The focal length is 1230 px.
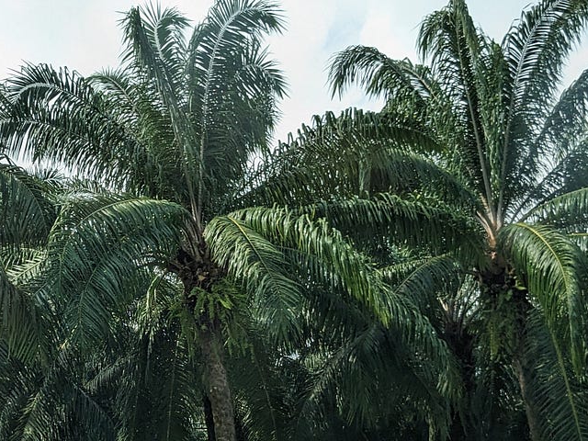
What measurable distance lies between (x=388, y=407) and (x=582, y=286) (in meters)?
4.78

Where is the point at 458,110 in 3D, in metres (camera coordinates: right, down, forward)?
(2.12, -1.42, 16.22)

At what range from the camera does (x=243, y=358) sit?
56.7ft

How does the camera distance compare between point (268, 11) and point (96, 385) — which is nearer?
point (268, 11)

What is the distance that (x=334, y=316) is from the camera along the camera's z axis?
1563cm

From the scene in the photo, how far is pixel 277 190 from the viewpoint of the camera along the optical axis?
15.1 meters

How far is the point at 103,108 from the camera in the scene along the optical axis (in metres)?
15.3

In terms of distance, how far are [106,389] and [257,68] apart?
749cm

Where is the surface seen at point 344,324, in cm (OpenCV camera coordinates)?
(63, 132, 1576)

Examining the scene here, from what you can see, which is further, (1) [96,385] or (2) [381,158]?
(1) [96,385]

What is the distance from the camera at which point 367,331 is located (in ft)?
56.2

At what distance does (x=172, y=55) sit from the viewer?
48.8ft

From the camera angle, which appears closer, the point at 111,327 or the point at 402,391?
the point at 111,327

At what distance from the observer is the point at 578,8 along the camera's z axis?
15.8 m

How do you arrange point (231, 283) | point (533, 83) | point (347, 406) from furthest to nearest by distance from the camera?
point (347, 406), point (533, 83), point (231, 283)

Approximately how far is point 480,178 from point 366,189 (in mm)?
1734

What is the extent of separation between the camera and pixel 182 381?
16915mm

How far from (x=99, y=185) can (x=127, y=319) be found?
185 cm

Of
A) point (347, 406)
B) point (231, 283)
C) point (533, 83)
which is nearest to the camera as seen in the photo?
point (231, 283)

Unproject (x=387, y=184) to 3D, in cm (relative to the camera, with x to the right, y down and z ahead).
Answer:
(125, -49, 1684)

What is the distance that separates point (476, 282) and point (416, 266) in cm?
104

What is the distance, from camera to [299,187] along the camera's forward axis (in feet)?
49.4

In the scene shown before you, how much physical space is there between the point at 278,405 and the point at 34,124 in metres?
5.44
